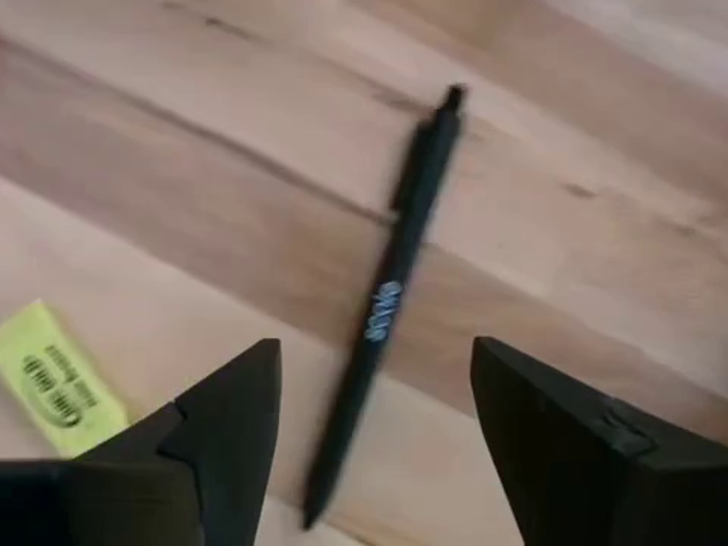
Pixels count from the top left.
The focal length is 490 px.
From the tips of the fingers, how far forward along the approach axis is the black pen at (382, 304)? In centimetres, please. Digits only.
4.5
